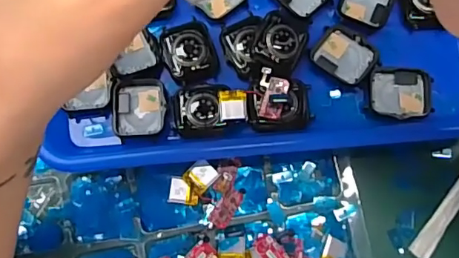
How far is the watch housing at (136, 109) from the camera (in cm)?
34.6
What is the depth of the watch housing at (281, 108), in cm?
34.7
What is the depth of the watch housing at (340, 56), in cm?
35.4
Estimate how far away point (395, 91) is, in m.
0.34
